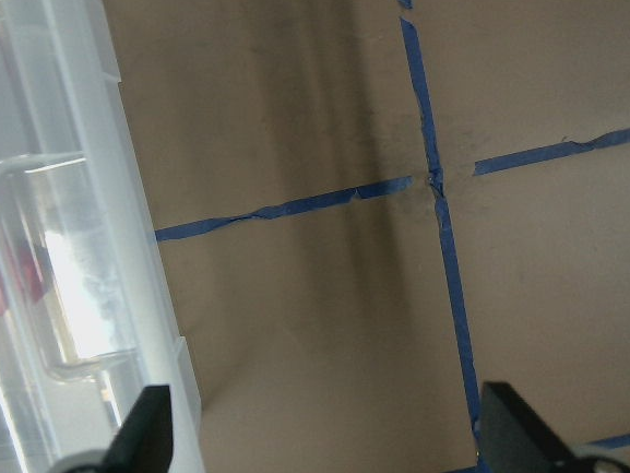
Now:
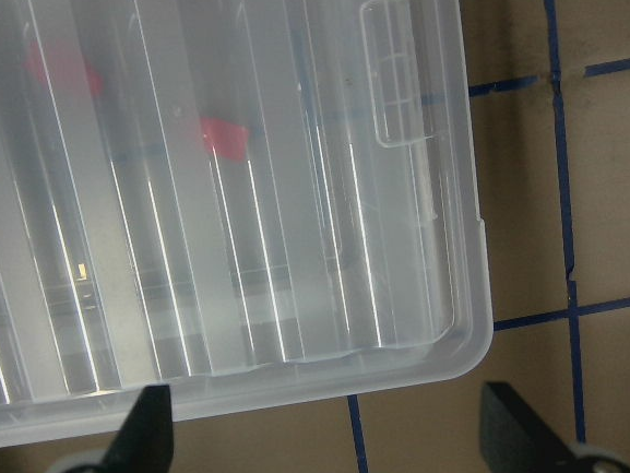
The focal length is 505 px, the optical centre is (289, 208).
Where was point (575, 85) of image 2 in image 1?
[463, 186]
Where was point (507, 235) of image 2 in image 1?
[389, 377]
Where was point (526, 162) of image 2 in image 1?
[406, 285]
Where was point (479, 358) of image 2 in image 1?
out of view
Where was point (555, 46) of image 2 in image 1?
[432, 138]
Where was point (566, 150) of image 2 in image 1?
[457, 268]
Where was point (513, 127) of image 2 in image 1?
[385, 242]
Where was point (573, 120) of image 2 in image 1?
[464, 231]
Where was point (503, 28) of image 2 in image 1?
[362, 119]
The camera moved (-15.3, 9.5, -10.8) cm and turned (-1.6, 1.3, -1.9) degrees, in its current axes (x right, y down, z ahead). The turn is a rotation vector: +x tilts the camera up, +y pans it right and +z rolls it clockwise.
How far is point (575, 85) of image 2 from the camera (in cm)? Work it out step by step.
Match in image 1: (463, 186)
Lens distortion: small
With the camera's turn undone = (463, 186) rotated by (1.6, -1.3, 1.9) degrees = (451, 178)
Shift in x = 451 - 575 = -124 px
Pixels from centre = 451 - 289 = 162 px
Depth = (focal length * move right - pixels from centre * move ahead) / shift = (505 * (-15.3) - 162 * (-10.8)) / (-124) = (-7726.5 - (-1749.6)) / (-124) = -5976.9 / (-124) = 48.2 cm
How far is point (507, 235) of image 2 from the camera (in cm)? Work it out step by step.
Match in image 1: (389, 377)
Lens distortion: small
With the camera's turn undone = (389, 377) rotated by (1.6, -1.3, 1.9) degrees = (371, 364)
Shift in x = 371 - 507 = -136 px
Pixels from centre = 371 - 289 = 82 px
Depth = (focal length * move right - pixels from centre * move ahead) / shift = (505 * (-15.3) - 82 * (-10.8)) / (-136) = (-7726.5 - (-885.6)) / (-136) = -6840.9 / (-136) = 50.3 cm
